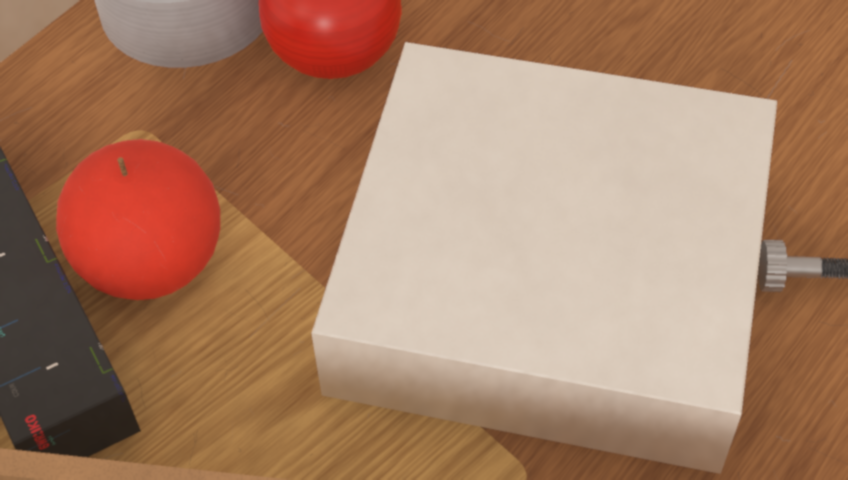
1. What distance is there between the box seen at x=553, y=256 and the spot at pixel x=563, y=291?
1.8 cm
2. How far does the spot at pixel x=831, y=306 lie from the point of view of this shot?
65.1 cm
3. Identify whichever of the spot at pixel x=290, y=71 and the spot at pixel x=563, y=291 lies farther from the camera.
the spot at pixel x=290, y=71
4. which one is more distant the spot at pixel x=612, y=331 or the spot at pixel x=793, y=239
the spot at pixel x=793, y=239
